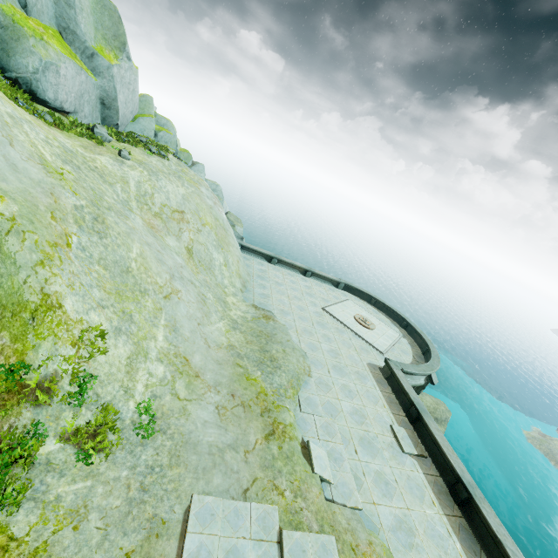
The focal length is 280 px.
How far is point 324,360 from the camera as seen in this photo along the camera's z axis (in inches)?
639

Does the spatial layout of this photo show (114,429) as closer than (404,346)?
Yes

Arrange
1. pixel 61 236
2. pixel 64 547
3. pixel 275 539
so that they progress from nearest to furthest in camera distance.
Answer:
pixel 64 547, pixel 275 539, pixel 61 236

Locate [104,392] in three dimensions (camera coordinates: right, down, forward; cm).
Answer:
(-501, 326, 799)

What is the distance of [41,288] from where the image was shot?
7277mm

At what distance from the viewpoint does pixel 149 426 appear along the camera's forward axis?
8156 millimetres

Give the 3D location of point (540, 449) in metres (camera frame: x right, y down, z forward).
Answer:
(35.57, 23.22, 38.00)

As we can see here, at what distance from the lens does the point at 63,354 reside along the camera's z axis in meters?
7.49

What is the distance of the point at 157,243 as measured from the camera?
13195mm

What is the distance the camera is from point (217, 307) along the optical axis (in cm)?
1464

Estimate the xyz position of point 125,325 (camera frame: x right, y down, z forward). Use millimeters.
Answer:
(-5094, 1553, 9289)

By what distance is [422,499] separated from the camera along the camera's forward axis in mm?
10773

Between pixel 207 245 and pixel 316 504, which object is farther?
pixel 207 245

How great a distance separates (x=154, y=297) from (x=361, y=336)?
15.2 metres

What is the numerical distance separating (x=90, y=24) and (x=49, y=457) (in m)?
21.5

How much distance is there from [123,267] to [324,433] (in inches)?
403

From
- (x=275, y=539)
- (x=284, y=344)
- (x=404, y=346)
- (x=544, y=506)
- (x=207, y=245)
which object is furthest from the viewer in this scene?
(x=544, y=506)

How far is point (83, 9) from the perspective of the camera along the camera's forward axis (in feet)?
50.1

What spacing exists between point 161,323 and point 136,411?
3.34m

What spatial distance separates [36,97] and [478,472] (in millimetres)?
51074

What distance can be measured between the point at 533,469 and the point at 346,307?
3633 centimetres

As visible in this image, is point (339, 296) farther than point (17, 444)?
Yes

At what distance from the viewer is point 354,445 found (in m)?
11.7
